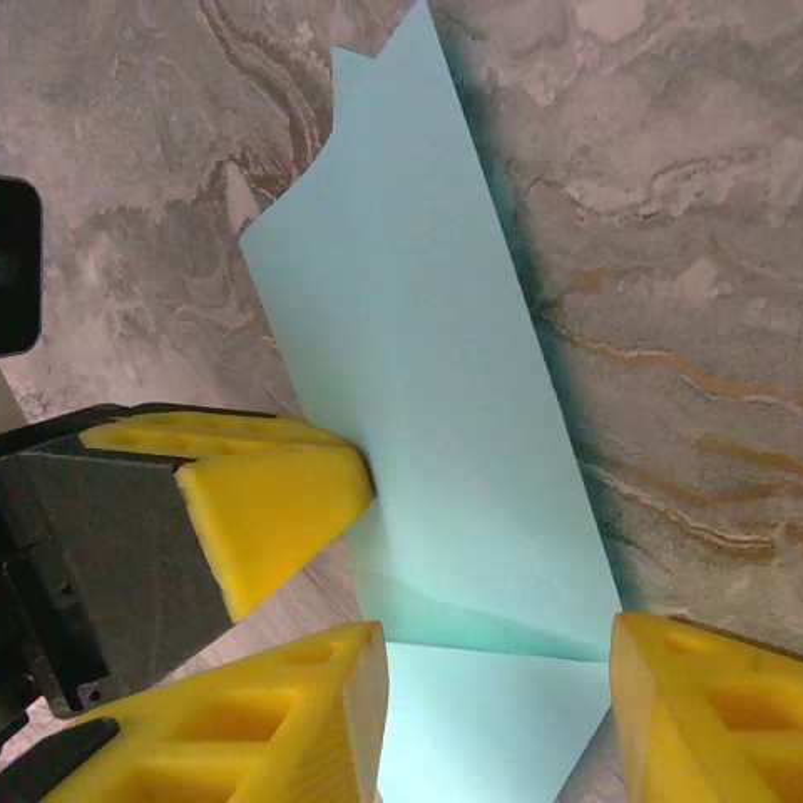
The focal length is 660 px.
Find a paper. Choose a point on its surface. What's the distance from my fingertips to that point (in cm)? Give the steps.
Where the fingertips would meet: at (499, 649), depth ~ 9.3 cm
Paper: at (380, 263), depth ~ 12.7 cm
Forward = object depth - fingertip depth = 12.7 - 9.3 = 3.4 cm
Right of the fingertips ~ -2.3 cm
Down from the fingertips ~ -6.2 cm
Distance = sqrt(forward**2 + right**2 + down**2) = sqrt(3.4**2 + (-2.3)**2 + (-6.2)**2) = 7.4 cm
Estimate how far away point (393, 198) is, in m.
0.118
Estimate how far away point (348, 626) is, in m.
0.087
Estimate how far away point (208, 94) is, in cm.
17.3
